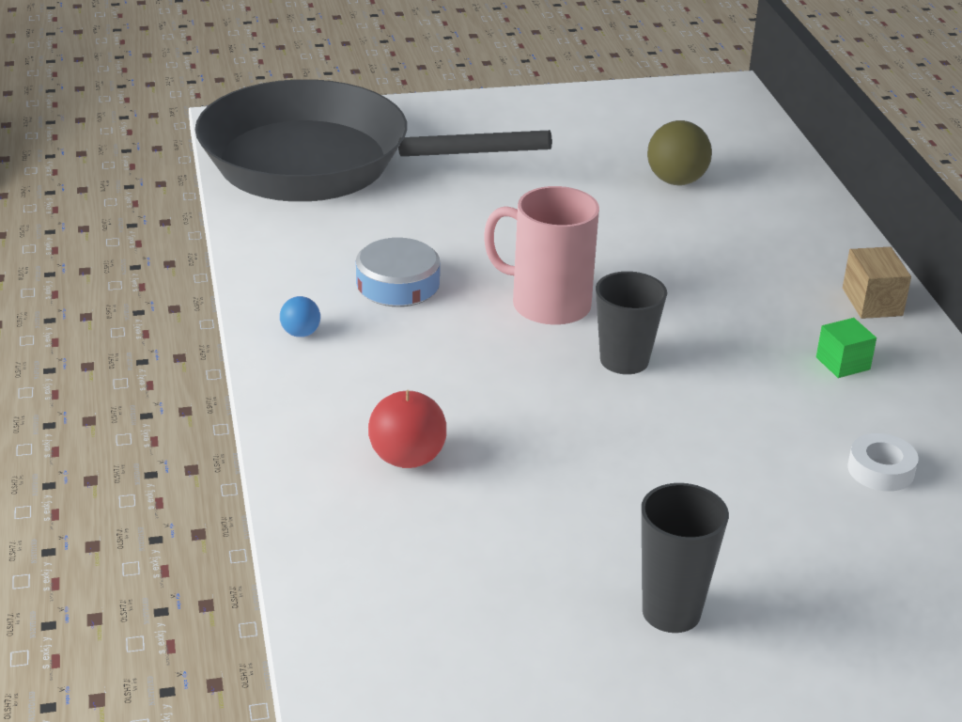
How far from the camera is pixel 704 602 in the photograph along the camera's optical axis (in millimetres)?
1271

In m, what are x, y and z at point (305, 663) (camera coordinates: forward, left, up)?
(1.238, 0.132, -0.228)

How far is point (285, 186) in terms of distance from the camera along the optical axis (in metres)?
1.78

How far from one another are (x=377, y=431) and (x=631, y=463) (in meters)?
0.23

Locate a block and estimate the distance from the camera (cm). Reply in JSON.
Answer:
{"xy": [876, 282], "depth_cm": 162.5}

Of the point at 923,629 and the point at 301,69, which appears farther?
the point at 301,69

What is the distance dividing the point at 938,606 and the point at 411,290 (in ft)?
1.98

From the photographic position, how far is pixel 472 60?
13.845 feet

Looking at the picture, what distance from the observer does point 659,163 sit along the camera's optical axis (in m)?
1.83

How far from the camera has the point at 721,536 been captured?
4.021 feet

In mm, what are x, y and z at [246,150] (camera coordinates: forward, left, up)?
(1892, 271, 242)

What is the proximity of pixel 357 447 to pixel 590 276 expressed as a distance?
314 mm

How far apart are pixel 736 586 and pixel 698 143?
2.145 ft

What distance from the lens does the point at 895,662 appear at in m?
1.26

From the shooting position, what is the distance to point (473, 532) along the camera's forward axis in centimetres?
136.6

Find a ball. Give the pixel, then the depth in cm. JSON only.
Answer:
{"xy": [679, 152], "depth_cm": 181.5}

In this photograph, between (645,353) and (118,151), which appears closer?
(645,353)

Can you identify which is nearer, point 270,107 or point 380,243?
point 380,243

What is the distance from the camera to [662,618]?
126.8 cm
